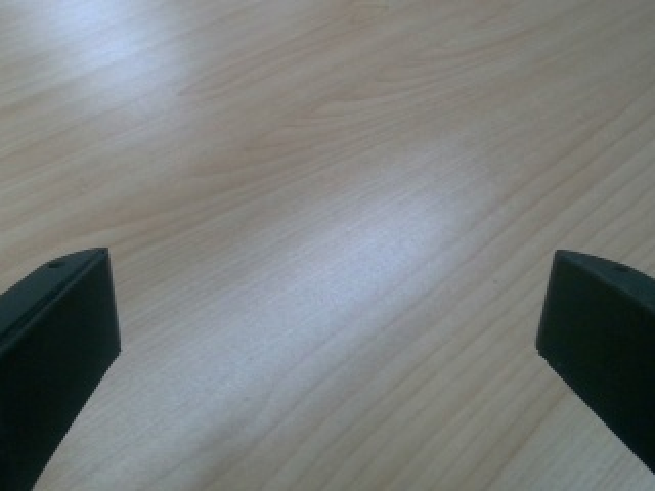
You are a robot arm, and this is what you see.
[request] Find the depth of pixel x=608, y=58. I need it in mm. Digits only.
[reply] 293
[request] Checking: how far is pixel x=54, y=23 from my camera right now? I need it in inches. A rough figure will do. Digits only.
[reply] 10
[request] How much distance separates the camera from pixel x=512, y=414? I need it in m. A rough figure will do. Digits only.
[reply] 0.18
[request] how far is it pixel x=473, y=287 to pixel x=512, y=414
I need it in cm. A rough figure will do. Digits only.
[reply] 5
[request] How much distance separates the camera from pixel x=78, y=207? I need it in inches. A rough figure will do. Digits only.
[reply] 8
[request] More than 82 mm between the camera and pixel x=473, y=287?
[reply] yep
